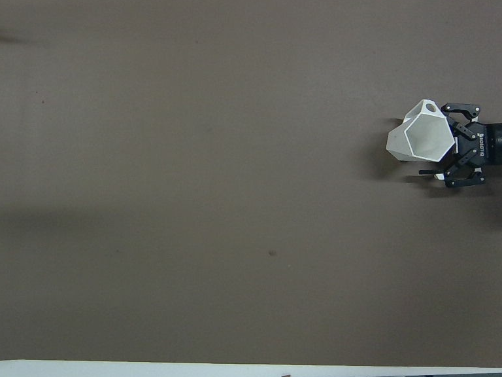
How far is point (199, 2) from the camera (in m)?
0.881
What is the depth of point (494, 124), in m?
0.780
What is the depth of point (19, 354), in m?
0.817
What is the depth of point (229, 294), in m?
0.835
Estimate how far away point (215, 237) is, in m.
0.841
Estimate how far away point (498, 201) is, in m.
0.846
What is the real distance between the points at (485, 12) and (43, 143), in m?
0.903
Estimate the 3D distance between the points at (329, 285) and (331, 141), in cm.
27.2
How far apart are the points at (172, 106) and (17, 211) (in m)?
0.354
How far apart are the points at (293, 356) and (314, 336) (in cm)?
5.4
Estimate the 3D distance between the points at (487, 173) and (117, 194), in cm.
70.2
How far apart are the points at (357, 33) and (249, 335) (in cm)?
61.4
